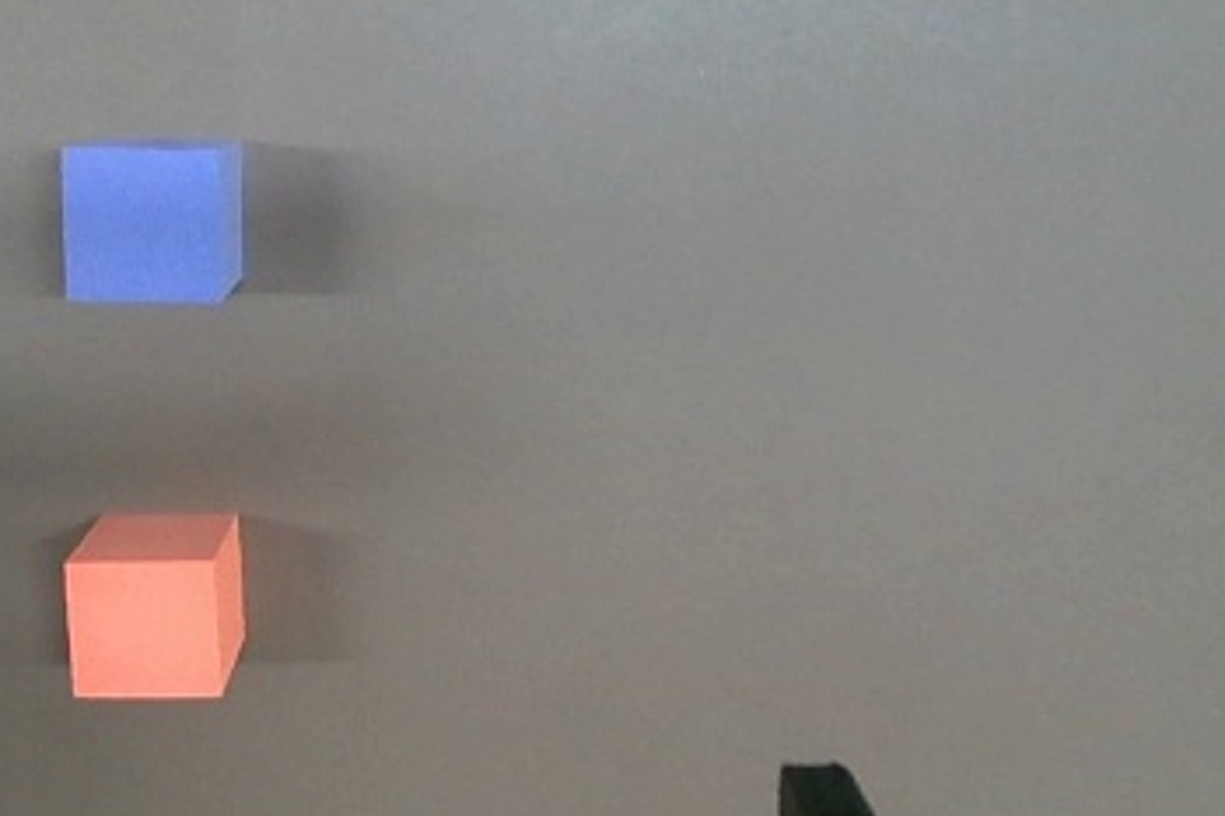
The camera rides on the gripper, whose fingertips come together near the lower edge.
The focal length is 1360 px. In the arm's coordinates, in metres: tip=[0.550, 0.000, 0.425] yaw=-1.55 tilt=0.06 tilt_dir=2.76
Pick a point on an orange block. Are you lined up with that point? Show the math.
Orange block: pixel (155, 583)
Going straight down, the gripper lands at: (460, 265)
Error right in the image ~ -0.125 m
Error up in the image ~ -0.120 m
Image right, in the arm's axes = (cos(yaw), sin(yaw)) = (cos(-1.55), sin(-1.55)) = (0.021, -1.000)
Image up, in the arm's axes = (-sin(yaw), cos(yaw)) = (1.000, 0.021)
Move = error right * image right + error up * image up = -0.125 * (0.021, -1.000) + (-0.120) * (1.000, 0.021) = (-0.123, 0.122) m
New position = tip + move = (0.550, 0.000) + (-0.123, 0.122) = (0.427, 0.122) m
Distance to move = sqrt((-0.123)**2 + 0.122**2) = 0.173 m
Lined up (within 0.02 m)? 0.173 >= 0.02, so no
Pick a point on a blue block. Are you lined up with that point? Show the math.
Blue block: pixel (155, 208)
Going straight down, the gripper lands at: (460, 265)
Error right in the image ~ -0.115 m
Error up in the image ~ 0.033 m
Image right, in the arm's axes = (cos(yaw), sin(yaw)) = (cos(-1.55), sin(-1.55)) = (0.021, -1.000)
Image up, in the arm's axes = (-sin(yaw), cos(yaw)) = (1.000, 0.021)
Move = error right * image right + error up * image up = -0.115 * (0.021, -1.000) + 0.033 * (1.000, 0.021) = (0.031, 0.116) m
New position = tip + move = (0.550, 0.000) + (0.031, 0.116) = (0.581, 0.116) m
Distance to move = sqrt(0.031**2 + 0.116**2) = 0.120 m
Lined up (within 0.02 m)? 0.120 >= 0.02, so no
